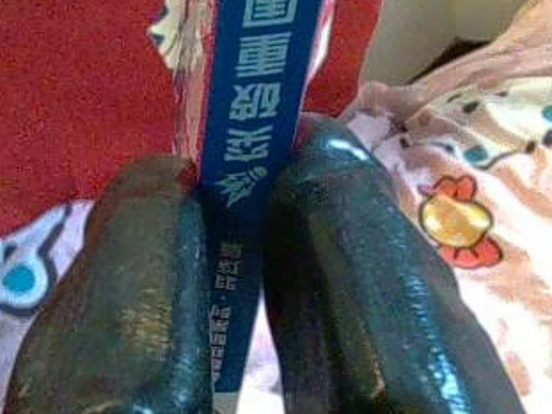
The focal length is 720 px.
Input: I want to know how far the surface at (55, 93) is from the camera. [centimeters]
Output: 49.5 cm.
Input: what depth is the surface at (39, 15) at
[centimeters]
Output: 44.2 cm.
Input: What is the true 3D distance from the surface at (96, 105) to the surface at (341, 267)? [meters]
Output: 0.498 m.
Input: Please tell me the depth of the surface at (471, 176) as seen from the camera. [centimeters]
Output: 68.7 cm.
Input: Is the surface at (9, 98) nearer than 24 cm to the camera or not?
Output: No.
